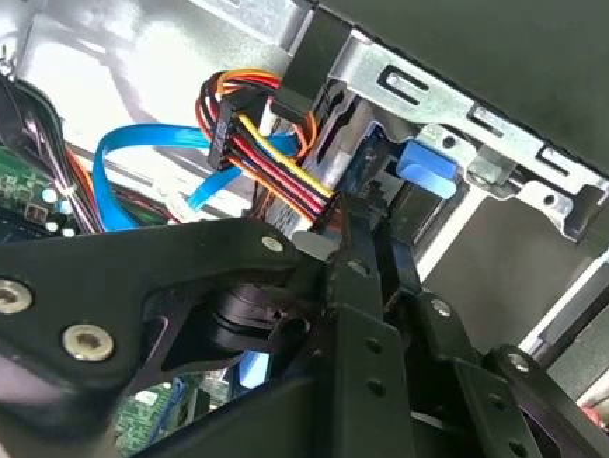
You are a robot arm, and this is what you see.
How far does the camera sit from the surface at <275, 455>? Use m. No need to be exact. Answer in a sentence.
The estimated depth of the surface at <275, 455> from the camera is 0.07 metres.
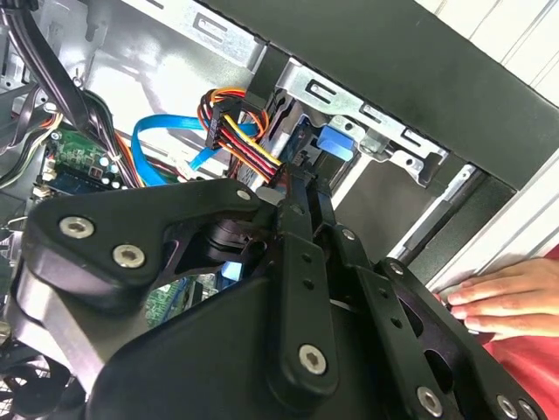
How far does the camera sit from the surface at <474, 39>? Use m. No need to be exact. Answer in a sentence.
The estimated depth of the surface at <474, 39> from the camera is 0.29 metres.
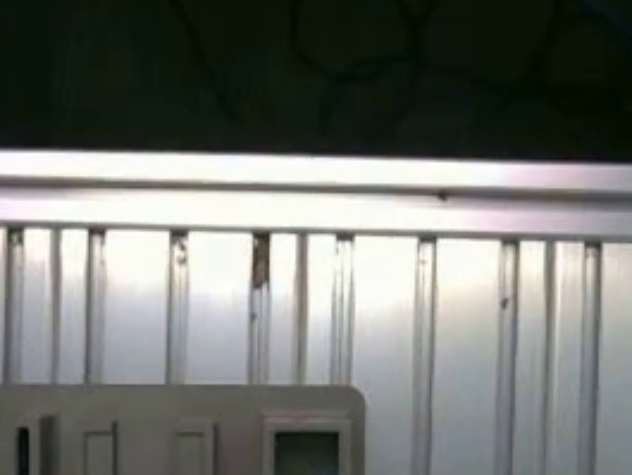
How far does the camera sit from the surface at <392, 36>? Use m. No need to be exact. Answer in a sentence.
The estimated depth of the surface at <392, 36> from the camera is 1.35 metres.
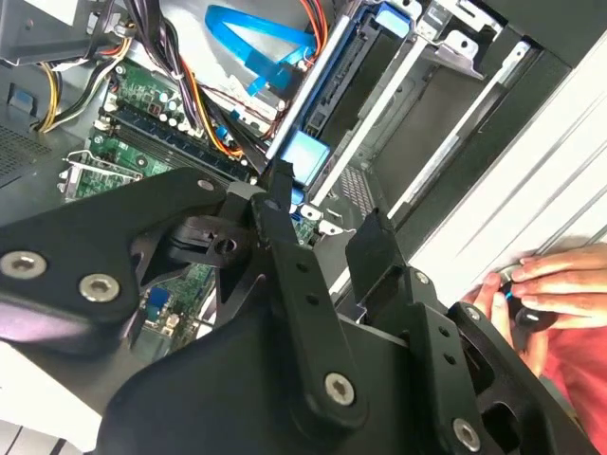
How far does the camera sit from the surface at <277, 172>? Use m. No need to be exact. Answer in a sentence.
The estimated depth of the surface at <277, 172> from the camera is 0.14 metres.
